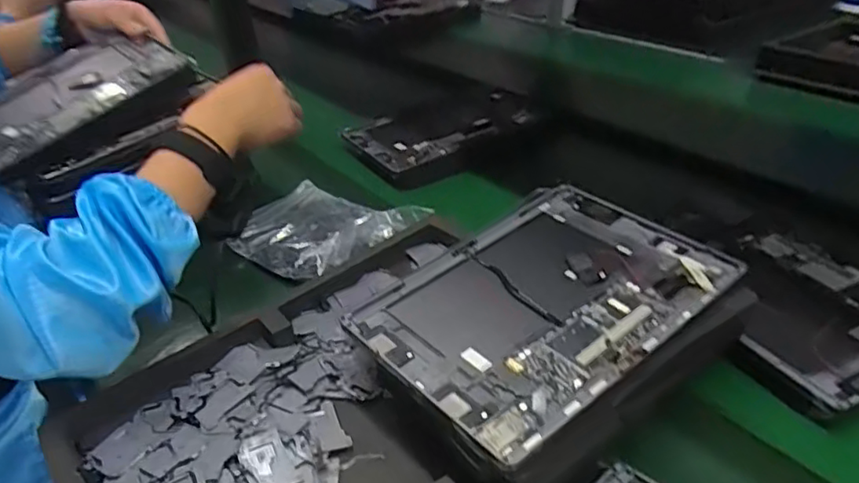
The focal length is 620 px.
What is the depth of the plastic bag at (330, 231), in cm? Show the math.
Opposite edges: (227, 244), (432, 210)
Physical size ≈ 23.8 cm
Size in the image = √((432 - 227)² + (244 - 210)²) = 208 px
Distance from the camera = focal length · physical size / size in the image = 620 · 23.8 / 208 = 70.9 cm
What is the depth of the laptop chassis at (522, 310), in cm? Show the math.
Opposite edges: (451, 424), (677, 234)
Physical size ≈ 22.0 cm
Size in the image = √((677 - 451)² + (424 - 234)²) = 295 px
Distance from the camera = focal length · physical size / size in the image = 620 · 22.0 / 295 = 46.2 cm
